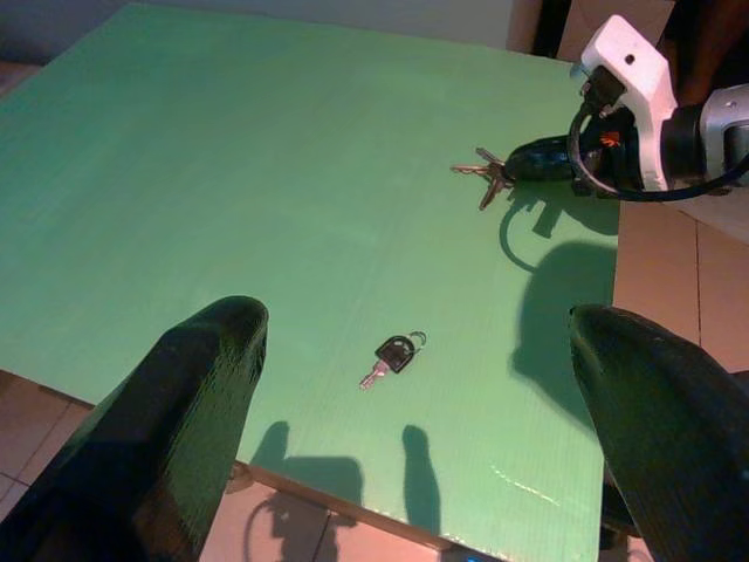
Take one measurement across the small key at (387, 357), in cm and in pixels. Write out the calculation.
Actual size ~ 2.1 cm
Endpoints: (378, 348), (401, 370)
Apparent size = sqrt((401 - 378)**2 + (370 - 348)**2) = 32 px
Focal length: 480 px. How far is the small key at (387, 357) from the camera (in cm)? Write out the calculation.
Depth = focal length * actual size / apparent size = 480 * 2.1 / 32 = 31.5 cm
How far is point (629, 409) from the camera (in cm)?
7.9
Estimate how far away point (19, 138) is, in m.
0.448
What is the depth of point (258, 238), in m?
0.369
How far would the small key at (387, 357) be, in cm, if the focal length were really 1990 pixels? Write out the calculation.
Depth = focal length * actual size / apparent size = 1990 * 2.1 / 32 = 130.6 cm
